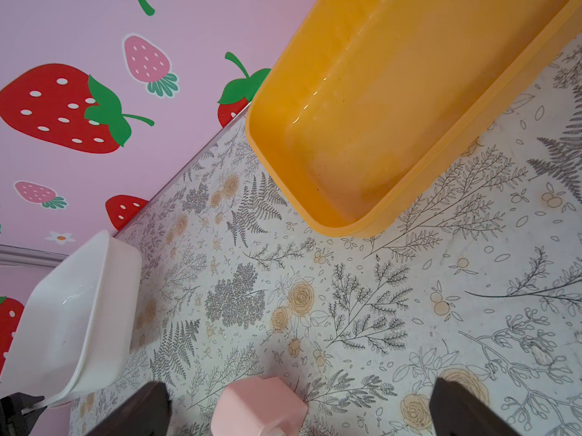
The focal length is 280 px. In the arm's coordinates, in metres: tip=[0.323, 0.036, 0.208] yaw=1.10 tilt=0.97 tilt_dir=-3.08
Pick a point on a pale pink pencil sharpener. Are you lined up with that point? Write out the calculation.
Pale pink pencil sharpener: at (260, 411)
Spot straight below the gripper: (431, 367)
Error right in the image ≈ -0.143 m
Error up in the image ≈ -0.040 m
Image right, in the arm's axes = (cos(yaw), sin(yaw)) = (cos(1.10), sin(1.10)) = (0.454, 0.891)
Image up, in the arm's axes = (-sin(yaw), cos(yaw)) = (-0.891, 0.454)
Move = error right × image right + error up × image up = -0.143 × (0.454, 0.891) + (-0.040) × (-0.891, 0.454) = (-0.029, -0.146) m
New position = tip + move = (0.323, 0.036) + (-0.029, -0.146) = (0.294, -0.110) m
Length of the move = √((-0.029)² + (-0.146)²) = 0.149 m
Lined up (within 0.02 m)? 0.149 ≥ 0.02, so no
